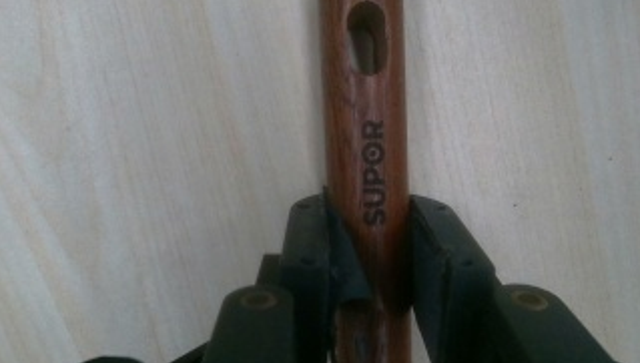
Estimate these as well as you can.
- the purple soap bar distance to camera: Not in frame
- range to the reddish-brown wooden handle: 83 mm
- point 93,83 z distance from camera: 111 mm
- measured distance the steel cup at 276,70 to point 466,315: Can't see any steel cup
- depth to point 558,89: 108 mm
